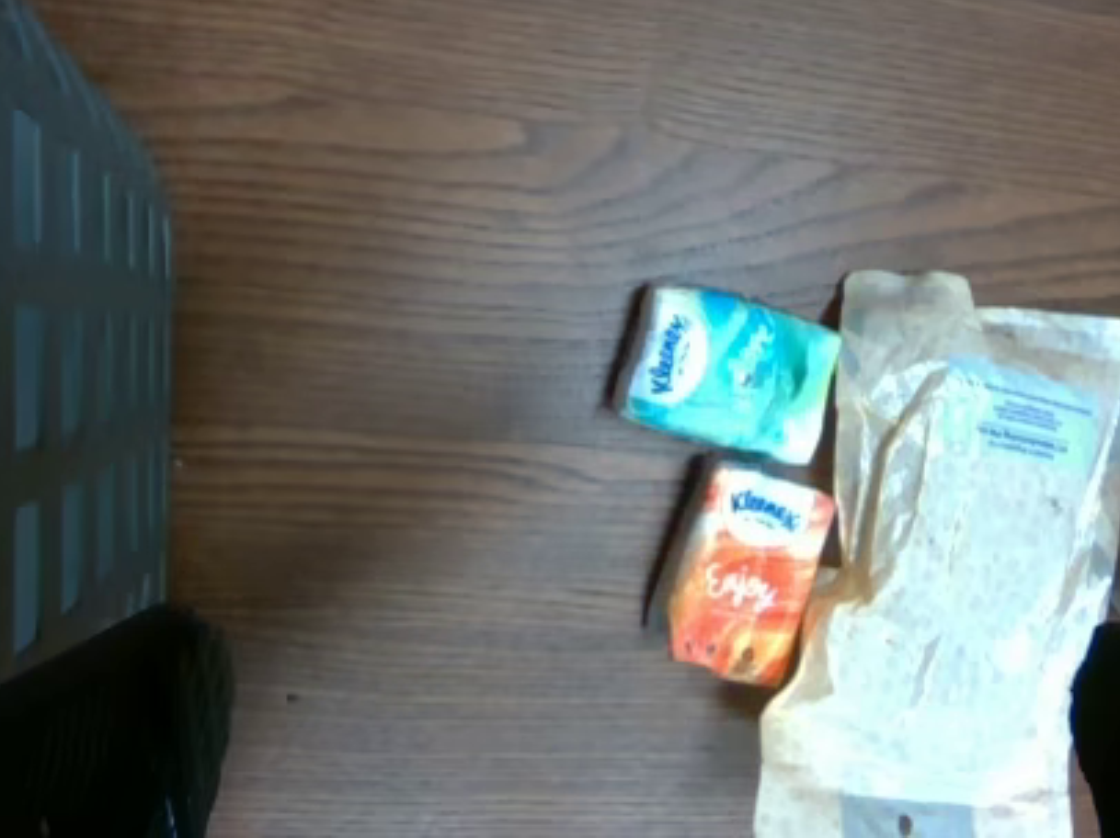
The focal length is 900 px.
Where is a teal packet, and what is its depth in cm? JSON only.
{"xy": [729, 368], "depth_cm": 33.0}
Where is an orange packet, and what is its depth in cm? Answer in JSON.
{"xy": [760, 519], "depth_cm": 33.6}
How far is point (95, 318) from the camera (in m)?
0.208
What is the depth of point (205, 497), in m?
0.321
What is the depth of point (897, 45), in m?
0.373
